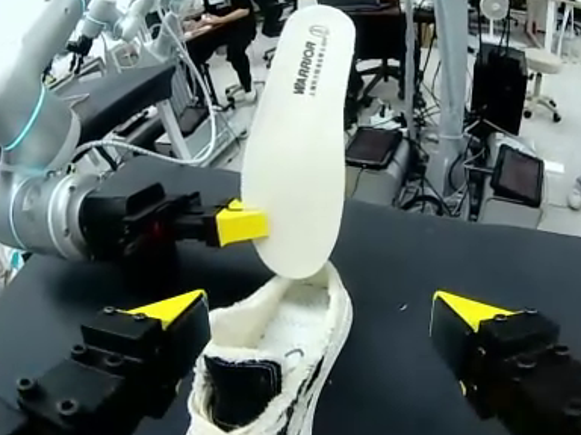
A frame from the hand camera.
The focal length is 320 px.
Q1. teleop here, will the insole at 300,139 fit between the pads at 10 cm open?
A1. yes

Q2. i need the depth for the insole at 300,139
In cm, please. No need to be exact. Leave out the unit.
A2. 24

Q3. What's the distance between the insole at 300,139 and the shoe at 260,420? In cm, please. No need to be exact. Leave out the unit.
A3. 20

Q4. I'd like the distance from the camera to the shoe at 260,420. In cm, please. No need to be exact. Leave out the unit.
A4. 15

